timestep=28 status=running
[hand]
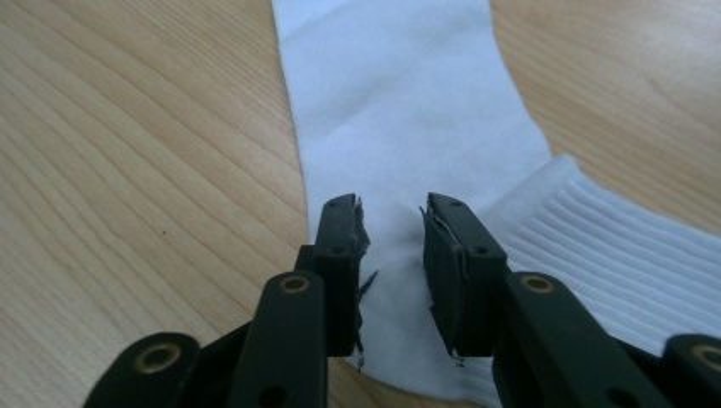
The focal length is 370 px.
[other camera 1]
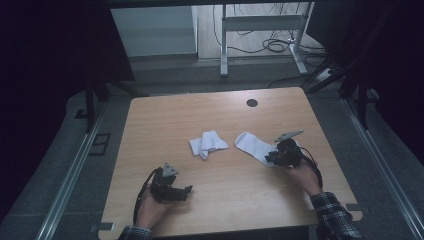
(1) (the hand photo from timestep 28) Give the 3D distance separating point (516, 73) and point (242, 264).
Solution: 4.7 inches
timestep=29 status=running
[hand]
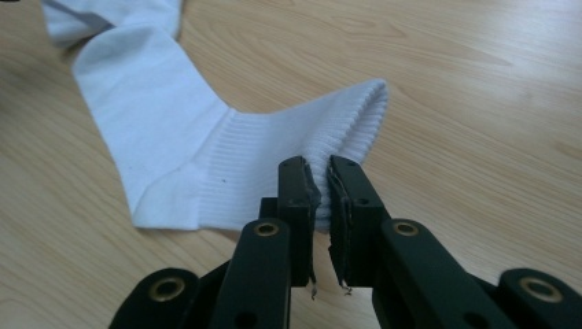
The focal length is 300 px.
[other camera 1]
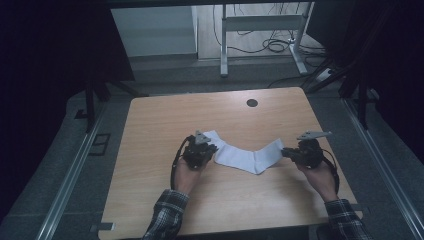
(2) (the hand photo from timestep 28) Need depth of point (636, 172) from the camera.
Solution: 4.7 inches
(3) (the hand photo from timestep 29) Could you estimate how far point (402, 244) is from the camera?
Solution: 2.6 inches
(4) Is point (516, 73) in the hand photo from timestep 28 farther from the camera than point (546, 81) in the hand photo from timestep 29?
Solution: No
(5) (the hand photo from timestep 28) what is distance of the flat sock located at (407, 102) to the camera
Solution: 5.4 inches
